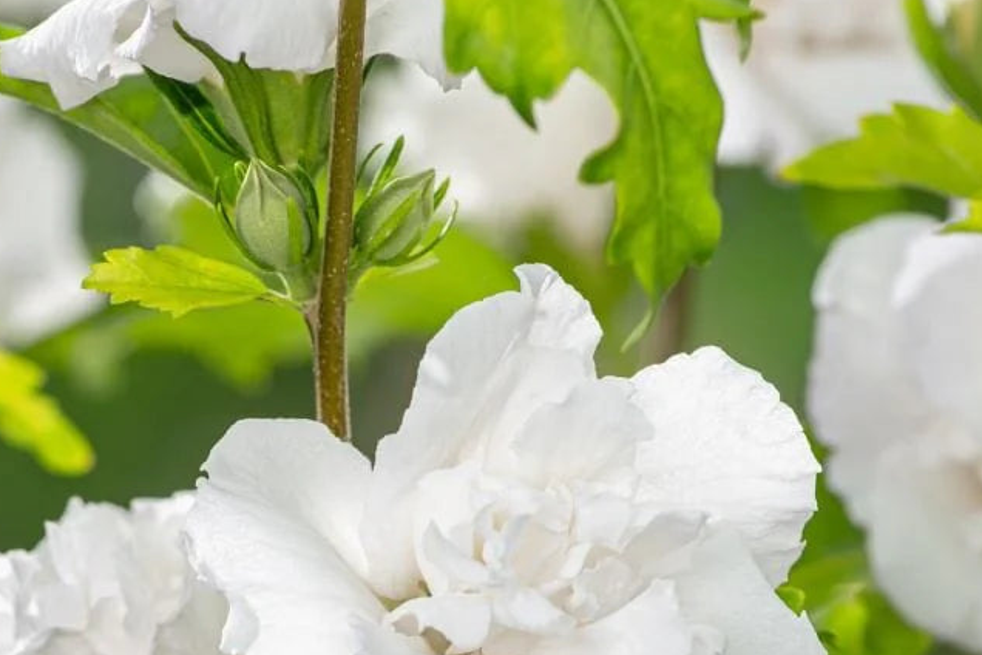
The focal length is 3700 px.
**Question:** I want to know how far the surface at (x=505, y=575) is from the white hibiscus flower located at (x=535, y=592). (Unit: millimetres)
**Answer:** 4

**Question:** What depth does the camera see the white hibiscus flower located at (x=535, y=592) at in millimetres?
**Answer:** 468

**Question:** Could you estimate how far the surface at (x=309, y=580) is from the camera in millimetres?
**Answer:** 466

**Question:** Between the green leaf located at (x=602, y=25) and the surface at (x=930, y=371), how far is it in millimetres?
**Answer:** 119

